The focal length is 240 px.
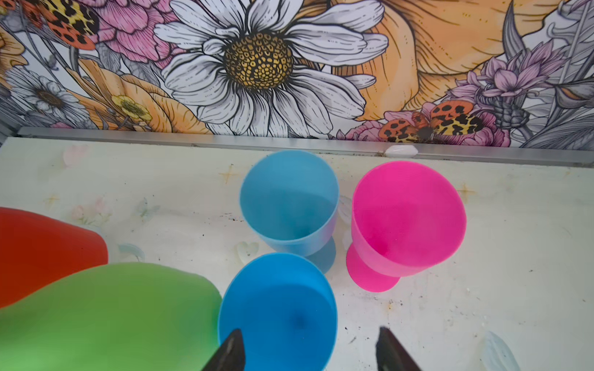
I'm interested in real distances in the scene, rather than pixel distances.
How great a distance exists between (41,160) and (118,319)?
0.591 metres

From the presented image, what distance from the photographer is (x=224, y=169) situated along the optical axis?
1.431 feet

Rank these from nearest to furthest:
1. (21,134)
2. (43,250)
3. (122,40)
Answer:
1. (43,250)
2. (122,40)
3. (21,134)

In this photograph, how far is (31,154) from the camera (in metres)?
0.529

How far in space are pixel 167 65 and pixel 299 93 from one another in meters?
0.200

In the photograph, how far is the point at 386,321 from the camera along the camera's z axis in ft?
0.944

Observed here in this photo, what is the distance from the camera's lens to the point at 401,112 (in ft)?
1.237

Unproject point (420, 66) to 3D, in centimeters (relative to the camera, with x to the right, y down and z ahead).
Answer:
(15.7, -14.0, 31.1)

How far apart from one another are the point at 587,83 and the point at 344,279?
37.5 cm

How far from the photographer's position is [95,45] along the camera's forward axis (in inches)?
15.03

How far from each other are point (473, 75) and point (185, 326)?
1.290 feet

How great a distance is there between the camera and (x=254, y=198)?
224mm

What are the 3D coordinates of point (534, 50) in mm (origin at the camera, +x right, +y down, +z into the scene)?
(267, -142, 271)

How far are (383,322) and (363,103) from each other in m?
0.288

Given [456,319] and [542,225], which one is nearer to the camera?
[456,319]

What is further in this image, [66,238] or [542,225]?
[542,225]

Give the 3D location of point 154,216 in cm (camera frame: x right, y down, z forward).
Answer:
(-23.4, 5.0, 41.4)

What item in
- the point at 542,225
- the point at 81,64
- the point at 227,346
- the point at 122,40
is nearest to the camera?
the point at 227,346

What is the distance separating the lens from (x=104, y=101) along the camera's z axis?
0.484 m

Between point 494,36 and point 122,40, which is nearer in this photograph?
point 494,36

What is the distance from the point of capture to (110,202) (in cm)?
44.2

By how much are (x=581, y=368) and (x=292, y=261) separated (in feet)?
1.127

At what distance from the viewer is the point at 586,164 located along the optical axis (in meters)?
0.357
